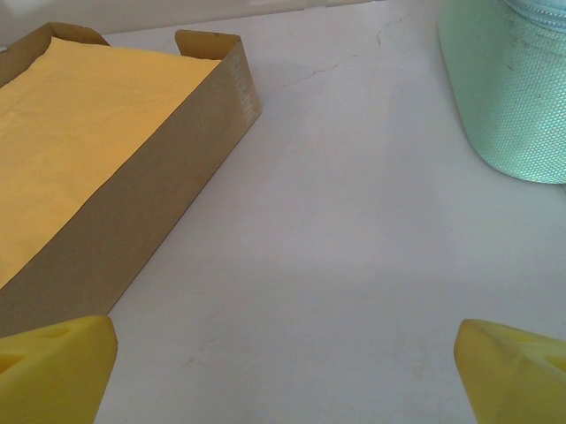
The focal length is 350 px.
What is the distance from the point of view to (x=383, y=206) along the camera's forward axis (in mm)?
192

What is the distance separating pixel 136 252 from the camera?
192mm

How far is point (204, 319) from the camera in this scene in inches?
6.71

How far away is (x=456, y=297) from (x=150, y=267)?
158 millimetres

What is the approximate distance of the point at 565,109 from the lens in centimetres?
15.2

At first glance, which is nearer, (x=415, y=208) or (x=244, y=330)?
(x=244, y=330)

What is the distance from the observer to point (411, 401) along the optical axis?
0.14 metres

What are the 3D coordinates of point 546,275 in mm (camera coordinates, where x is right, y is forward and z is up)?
(119, 154, -28)

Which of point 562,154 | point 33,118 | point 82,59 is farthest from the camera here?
point 82,59

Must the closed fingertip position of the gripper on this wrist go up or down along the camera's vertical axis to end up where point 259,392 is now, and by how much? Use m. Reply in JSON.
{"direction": "down", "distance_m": 0.043}

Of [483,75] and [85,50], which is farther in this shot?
[85,50]

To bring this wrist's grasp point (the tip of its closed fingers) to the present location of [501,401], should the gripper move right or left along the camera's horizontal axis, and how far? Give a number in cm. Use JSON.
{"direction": "right", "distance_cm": 4.7}

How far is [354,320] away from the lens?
15.8cm

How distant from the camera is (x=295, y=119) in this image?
0.825 ft

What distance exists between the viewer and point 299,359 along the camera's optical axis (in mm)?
151

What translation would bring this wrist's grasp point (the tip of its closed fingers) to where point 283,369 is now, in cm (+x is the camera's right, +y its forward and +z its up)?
(0.0, 5.6, -3.5)

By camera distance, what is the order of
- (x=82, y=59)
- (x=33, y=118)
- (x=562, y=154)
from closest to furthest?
(x=562, y=154), (x=33, y=118), (x=82, y=59)

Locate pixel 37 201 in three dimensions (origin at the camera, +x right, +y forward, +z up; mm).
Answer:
(-131, 185, 5)

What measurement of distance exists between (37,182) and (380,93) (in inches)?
9.03

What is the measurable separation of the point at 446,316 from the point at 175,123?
16.5cm

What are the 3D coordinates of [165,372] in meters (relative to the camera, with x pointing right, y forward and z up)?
(-0.053, 0.158, -0.073)

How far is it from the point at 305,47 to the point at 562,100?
0.707 ft

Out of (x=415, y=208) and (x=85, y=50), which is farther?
(x=85, y=50)

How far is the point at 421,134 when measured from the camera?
22.0 cm

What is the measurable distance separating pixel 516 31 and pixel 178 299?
199 mm

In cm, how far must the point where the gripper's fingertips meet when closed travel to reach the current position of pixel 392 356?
7.4

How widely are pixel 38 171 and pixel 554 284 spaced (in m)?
0.27
